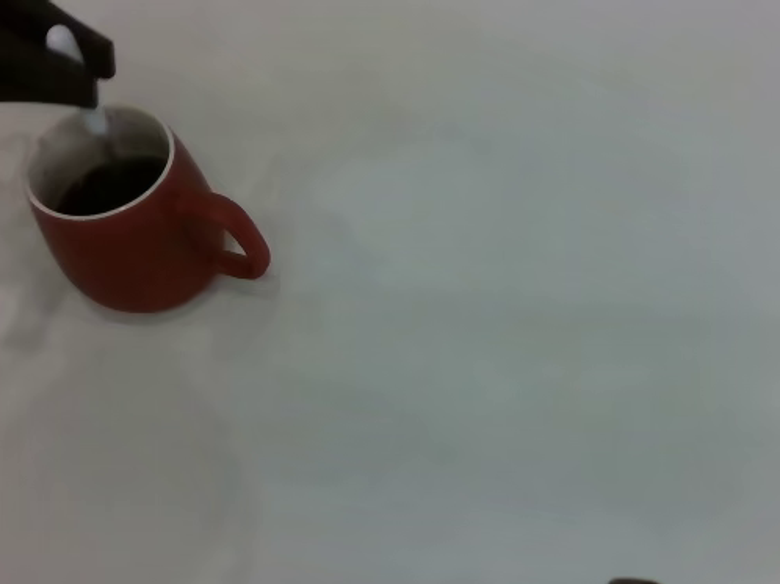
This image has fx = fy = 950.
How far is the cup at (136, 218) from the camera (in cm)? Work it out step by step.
Physical size ≈ 10.0 cm
Edges: (69, 279), (196, 165)
Size in pixels = √((196 − 69)² + (279 − 165)²) = 171 px
Depth = focal length × physical size / size in pixels = 950 × 10.0 / 171 = 55.6 cm
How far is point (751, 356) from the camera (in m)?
0.558
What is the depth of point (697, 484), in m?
0.522
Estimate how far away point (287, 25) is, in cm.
69.0
